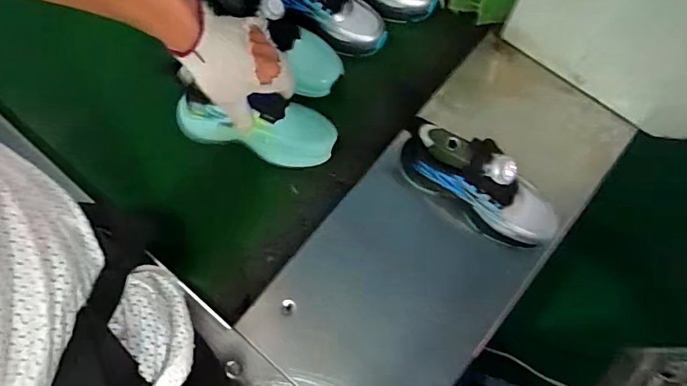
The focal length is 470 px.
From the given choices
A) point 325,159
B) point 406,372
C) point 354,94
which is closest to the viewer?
point 406,372

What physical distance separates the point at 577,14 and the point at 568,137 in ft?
0.50

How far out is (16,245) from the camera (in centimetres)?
32.3

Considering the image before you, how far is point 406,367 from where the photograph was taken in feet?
1.83

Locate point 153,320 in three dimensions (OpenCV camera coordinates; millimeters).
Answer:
(-175, 118, 435)

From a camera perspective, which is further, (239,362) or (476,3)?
(476,3)

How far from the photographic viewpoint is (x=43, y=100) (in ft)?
2.15

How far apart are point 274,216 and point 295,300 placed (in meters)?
0.12

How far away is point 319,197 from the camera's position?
633 millimetres

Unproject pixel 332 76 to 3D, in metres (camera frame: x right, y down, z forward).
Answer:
(-0.015, -0.159, 0.645)

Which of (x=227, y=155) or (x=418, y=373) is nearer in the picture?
(x=418, y=373)

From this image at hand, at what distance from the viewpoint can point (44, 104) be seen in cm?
65.4

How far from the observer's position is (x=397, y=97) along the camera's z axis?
0.67 metres

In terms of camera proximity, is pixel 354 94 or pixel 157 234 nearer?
pixel 157 234

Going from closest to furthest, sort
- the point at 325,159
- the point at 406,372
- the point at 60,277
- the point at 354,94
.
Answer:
the point at 60,277 < the point at 406,372 < the point at 325,159 < the point at 354,94

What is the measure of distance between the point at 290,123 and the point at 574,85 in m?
0.38

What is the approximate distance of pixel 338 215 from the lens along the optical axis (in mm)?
615

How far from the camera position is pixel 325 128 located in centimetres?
60.1

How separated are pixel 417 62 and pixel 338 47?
117 millimetres

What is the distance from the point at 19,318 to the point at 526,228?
0.49 m

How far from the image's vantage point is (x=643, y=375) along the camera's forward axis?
337 millimetres

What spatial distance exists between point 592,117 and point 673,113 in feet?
0.29

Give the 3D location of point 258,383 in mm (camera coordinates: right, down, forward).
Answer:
(-98, 220, 547)
